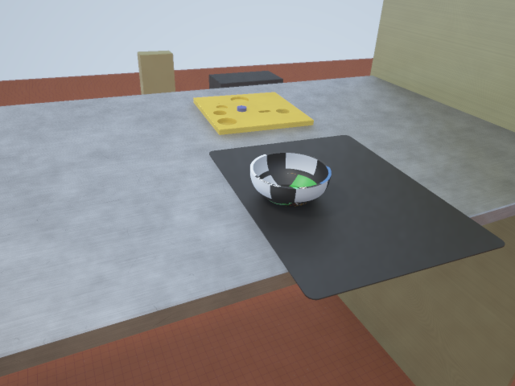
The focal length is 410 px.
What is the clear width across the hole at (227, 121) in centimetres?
4.2
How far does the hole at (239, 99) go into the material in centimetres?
0.7
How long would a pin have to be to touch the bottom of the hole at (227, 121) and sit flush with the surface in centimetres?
1.0
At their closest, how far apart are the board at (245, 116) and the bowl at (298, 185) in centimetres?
20.9
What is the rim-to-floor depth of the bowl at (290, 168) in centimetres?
4.4
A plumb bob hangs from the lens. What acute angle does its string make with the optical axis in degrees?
60
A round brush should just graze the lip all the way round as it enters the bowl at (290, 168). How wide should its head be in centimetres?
11.3
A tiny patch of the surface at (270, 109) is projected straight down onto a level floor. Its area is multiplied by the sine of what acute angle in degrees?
89
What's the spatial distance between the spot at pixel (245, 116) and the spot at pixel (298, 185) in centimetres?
30.9
